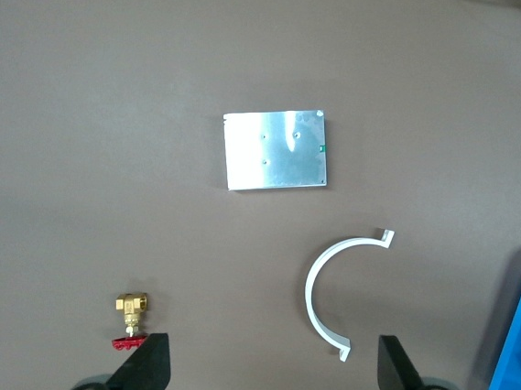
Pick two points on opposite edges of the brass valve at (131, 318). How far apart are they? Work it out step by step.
Actual size ≈ 5.8 cm
Endpoints: (131, 294), (131, 336)
Size in the image = 336 - 294 = 42 px
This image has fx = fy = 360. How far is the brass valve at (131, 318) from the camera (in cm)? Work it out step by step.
Distance from the camera = focal length * actual size / size in the image = 360 * 5.8 / 42 = 49.7 cm
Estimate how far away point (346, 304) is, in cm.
52.5
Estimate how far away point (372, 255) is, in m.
0.520
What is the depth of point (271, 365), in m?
0.530
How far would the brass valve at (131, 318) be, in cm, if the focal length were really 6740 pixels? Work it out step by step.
Distance from the camera = focal length * actual size / size in the image = 6740 * 5.8 / 42 = 930.8 cm
